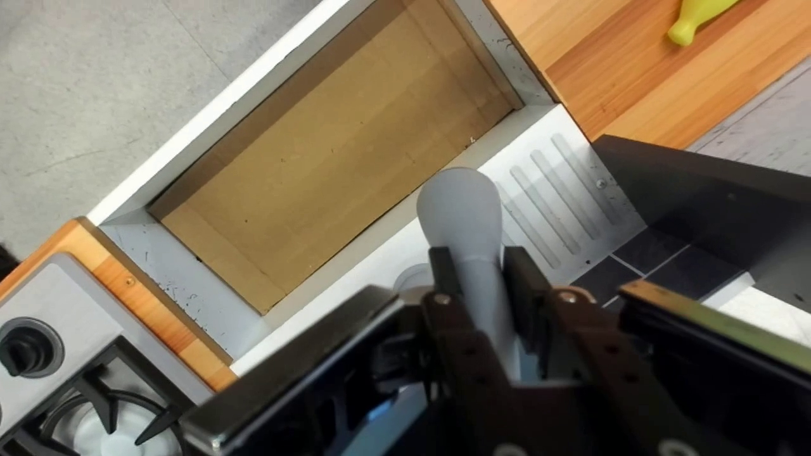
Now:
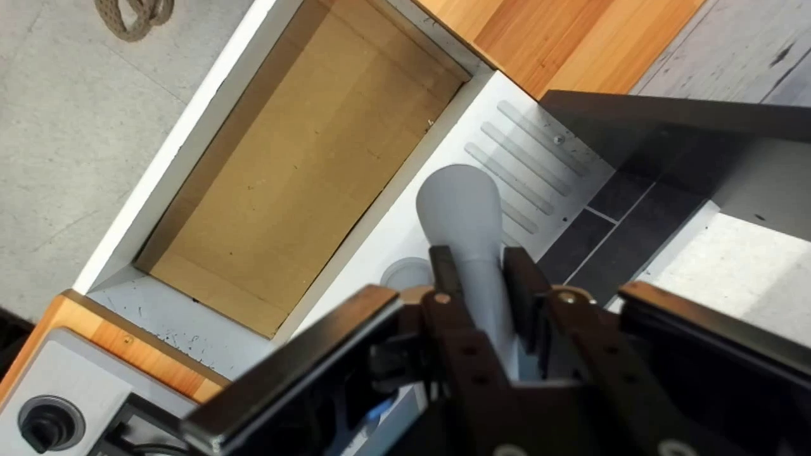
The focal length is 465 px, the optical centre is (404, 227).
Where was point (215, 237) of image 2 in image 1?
[235, 200]
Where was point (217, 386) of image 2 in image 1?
[207, 351]
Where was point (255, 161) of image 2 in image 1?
[294, 136]
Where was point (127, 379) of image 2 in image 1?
[119, 321]
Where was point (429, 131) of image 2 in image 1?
[469, 148]
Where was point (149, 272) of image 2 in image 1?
[161, 220]
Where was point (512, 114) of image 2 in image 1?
[563, 149]
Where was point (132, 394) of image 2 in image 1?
[120, 336]
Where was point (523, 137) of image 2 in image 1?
[568, 173]
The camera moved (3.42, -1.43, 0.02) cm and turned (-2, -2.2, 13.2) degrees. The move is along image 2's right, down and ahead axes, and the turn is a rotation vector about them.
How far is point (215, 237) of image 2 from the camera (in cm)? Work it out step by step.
Same point in image 1: (235, 200)
Lens distortion: small
With the camera's turn undone = (235, 200) rotated by (2, 2.2, -13.2) degrees = (251, 221)
Parallax in x = 251 - 215 = 36 px
Pixels from centre = 251 - 404 = -153 px
Depth = (focal length * move right - pixels from centre * move ahead) / parallax = (465 * 3.42 - (-153) * 0.02) / 36 = (1590.3 - (-3.06)) / 36 = 1593.36 / 36 = 44.3 cm
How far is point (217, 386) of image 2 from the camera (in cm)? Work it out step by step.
Same point in image 1: (207, 351)
Lens distortion: small
With the camera's turn undone = (207, 351) rotated by (2, 2.2, -13.2) degrees = (260, 371)
Parallax in x = 260 - 217 = 43 px
Pixels from centre = 260 - 404 = -144 px
Depth = (focal length * move right - pixels from centre * move ahead) / parallax = (465 * 3.42 - (-144) * 0.02) / 43 = (1590.3 - (-2.88)) / 43 = 1593.18 / 43 = 37.1 cm
